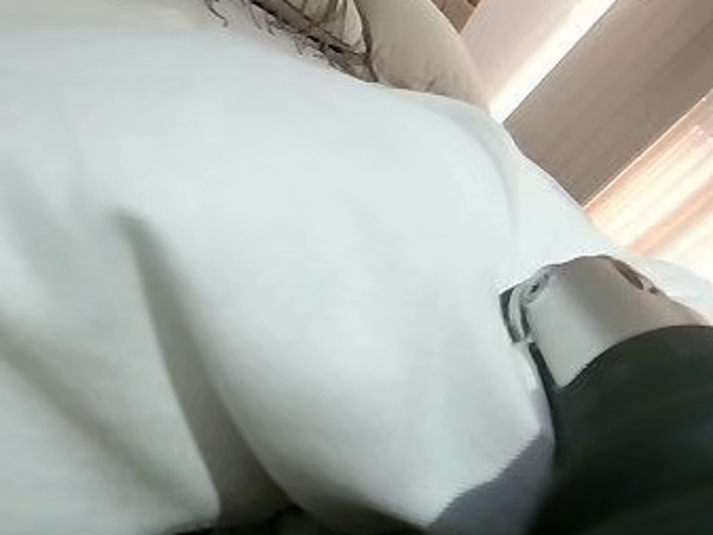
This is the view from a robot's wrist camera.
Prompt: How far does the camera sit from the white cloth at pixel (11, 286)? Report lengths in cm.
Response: 7.5

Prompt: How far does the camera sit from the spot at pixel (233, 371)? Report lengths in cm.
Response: 7.8

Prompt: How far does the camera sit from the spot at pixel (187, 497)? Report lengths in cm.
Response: 8.4

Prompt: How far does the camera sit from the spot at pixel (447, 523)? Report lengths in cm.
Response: 7.9

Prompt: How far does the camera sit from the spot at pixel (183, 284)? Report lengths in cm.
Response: 7.9

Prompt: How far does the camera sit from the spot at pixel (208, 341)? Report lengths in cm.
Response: 7.8

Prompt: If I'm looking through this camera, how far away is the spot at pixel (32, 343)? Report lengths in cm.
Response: 7.5

